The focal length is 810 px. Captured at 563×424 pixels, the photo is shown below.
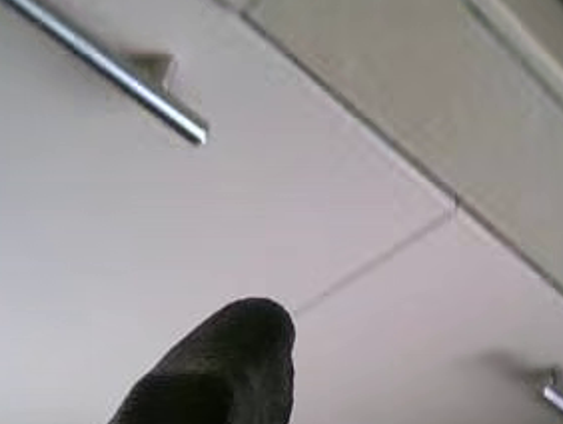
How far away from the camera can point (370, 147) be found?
1.211 feet

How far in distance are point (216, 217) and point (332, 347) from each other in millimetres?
115

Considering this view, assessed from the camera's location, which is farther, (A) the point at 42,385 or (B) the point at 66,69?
(A) the point at 42,385

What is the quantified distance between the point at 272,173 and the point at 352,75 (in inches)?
2.71

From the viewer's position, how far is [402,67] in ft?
1.103

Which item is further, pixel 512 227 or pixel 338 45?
pixel 512 227

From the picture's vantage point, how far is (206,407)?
0.226ft

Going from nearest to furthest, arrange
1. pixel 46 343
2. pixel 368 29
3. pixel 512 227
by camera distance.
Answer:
pixel 368 29 → pixel 512 227 → pixel 46 343

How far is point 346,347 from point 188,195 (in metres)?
0.137

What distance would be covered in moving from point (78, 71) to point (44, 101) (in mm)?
25

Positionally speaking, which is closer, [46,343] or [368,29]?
[368,29]

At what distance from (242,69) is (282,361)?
26.6cm

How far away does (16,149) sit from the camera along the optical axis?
0.400m

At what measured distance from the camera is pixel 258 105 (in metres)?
0.362

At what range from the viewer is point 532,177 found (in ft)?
1.203

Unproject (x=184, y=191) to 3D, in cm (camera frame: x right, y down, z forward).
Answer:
(-4.5, -1.0, 40.3)

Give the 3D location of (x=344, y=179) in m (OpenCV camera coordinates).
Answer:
(0.030, -0.015, 0.385)

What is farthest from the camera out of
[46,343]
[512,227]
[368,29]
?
[46,343]

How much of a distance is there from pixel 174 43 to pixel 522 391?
11.48 inches

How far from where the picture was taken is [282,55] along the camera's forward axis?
342 millimetres

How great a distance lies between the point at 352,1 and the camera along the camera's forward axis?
1.048ft

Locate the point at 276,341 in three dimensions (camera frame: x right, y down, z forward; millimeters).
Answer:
(0, 15, 93)

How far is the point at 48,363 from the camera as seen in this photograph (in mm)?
518
